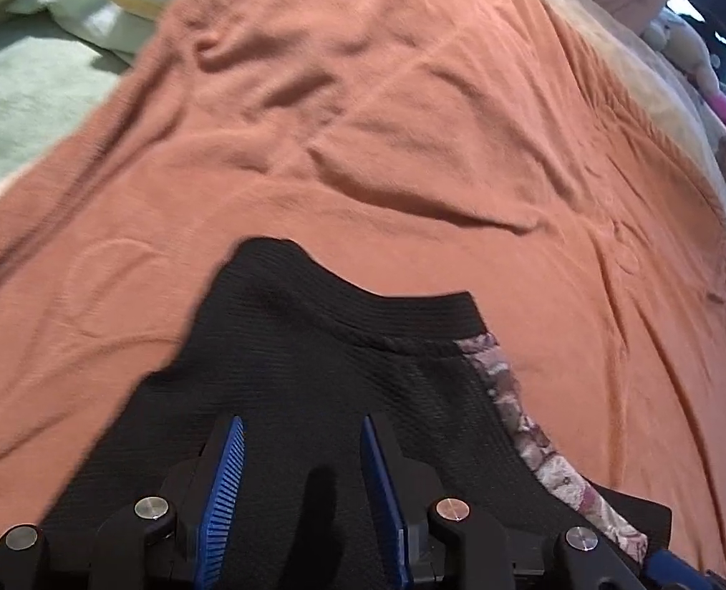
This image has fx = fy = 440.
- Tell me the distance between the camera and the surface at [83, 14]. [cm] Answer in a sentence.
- The distance between the lens and the surface at [83, 14] is 23.1 centimeters.
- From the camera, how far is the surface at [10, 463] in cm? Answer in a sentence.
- The surface at [10, 463] lies at roughly 11.0 centimeters from the camera.
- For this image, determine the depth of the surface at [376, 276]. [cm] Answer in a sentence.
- The depth of the surface at [376, 276] is 23.6 centimeters.
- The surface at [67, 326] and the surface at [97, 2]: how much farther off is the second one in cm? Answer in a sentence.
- With the surface at [67, 326] set to zero depth, the surface at [97, 2] sits at 8.2 centimeters.
